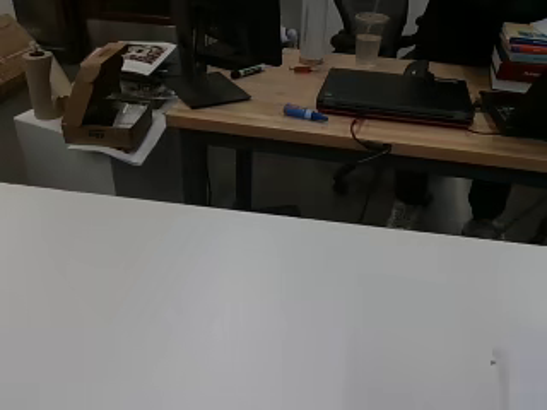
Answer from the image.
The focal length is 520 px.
In this picture, how far from the camera is the spot at (x=188, y=397)? A rough figure will do. Reply in plain English. Looks like 469 mm.
What distance is the spot at (x=50, y=24) from the camera at? A rough figure will do. Reply in plain English. Maybe 3843 mm.
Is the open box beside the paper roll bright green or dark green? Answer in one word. Brown
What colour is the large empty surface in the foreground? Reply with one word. White
Give me the depth of the spot at (x=79, y=282). A rough figure will do. Reply in plain English. Its depth is about 583 mm.
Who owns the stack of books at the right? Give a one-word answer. Unknown
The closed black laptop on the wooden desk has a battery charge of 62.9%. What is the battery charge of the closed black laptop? The closed black laptop's battery charge is 62.9%.
I'd like to know how much farther the spot at (x=344, y=67) is than the spot at (x=518, y=127) from where the camera is. A rough figure will do. Reply in plain English. The spot at (x=344, y=67) sits 361 mm further back.
